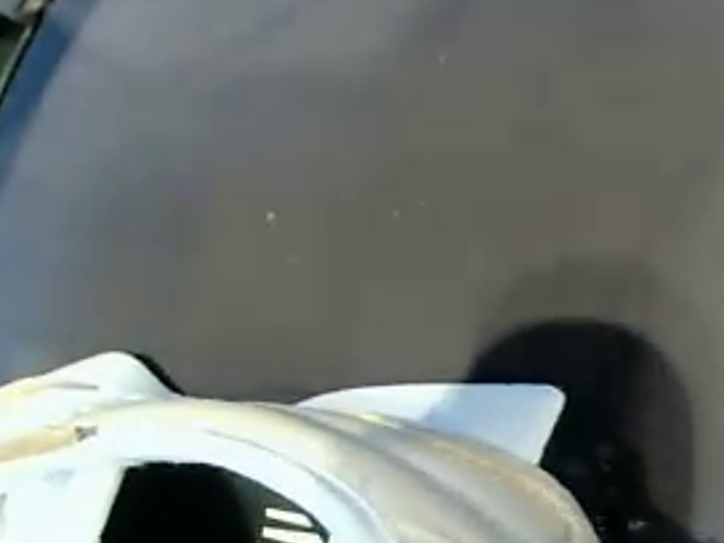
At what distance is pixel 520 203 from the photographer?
0.157m

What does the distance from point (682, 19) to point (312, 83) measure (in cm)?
12.7

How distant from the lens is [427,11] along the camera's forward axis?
0.187m

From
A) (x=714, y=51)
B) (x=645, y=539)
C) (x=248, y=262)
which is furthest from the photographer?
(x=248, y=262)

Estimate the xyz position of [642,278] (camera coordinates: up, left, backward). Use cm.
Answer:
(0.0, -7.6, -13.9)

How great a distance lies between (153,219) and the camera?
0.710 ft

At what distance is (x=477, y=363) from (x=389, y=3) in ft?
0.442

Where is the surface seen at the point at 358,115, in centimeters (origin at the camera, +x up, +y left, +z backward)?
(5.2, 0.4, -18.6)

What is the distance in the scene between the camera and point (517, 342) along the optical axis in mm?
149

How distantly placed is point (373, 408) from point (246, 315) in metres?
0.059

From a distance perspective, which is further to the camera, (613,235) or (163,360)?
(163,360)

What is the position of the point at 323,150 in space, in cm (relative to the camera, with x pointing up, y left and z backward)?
(4.0, 1.5, -18.9)

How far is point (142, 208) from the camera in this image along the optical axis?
0.221 meters

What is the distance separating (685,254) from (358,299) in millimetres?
97

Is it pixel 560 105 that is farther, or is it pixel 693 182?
pixel 560 105

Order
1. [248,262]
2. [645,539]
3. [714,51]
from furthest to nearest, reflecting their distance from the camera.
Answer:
[248,262], [714,51], [645,539]

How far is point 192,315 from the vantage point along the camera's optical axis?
0.198 meters

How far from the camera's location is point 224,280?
194 mm

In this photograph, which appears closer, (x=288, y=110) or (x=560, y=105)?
(x=560, y=105)

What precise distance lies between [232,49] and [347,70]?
2.43 inches

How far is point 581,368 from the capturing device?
0.461 ft

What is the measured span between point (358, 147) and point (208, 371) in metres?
0.088

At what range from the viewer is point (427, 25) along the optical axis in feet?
0.609
